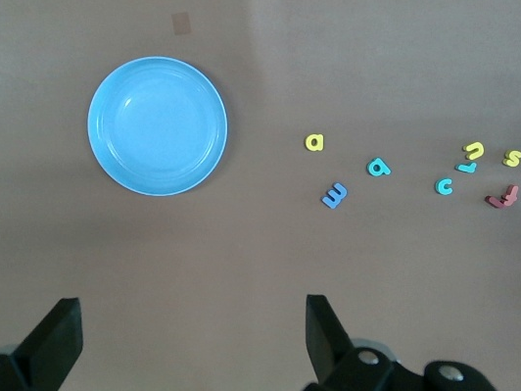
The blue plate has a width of 20 cm.
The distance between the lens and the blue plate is 55 cm.
